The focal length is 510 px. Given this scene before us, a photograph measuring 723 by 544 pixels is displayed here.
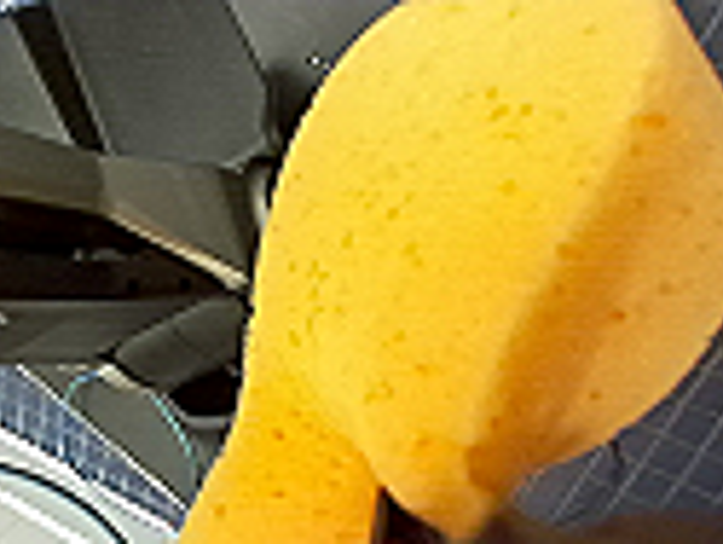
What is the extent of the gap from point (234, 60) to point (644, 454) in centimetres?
72.5

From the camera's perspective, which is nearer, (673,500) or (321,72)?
(321,72)

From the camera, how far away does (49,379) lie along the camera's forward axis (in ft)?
1.66

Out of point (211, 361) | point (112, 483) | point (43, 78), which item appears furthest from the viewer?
point (112, 483)

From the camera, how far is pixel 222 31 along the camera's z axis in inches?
15.92

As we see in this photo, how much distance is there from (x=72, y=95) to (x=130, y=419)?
1.014 feet

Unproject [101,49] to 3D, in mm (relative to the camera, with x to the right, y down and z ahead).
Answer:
(-238, -204, 454)

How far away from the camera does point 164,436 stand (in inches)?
18.62

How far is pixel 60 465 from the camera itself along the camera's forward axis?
100.2 cm

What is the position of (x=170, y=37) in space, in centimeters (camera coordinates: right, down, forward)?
(-16.2, -19.9, 42.5)

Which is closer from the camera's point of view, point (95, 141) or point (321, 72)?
point (321, 72)

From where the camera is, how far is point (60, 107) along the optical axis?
0.44m

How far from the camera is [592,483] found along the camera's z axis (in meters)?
0.75

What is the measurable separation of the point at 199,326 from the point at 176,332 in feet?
0.06

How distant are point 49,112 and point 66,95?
23mm

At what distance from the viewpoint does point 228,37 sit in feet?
1.32

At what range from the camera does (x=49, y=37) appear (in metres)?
0.46

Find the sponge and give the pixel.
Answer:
[494, 263]
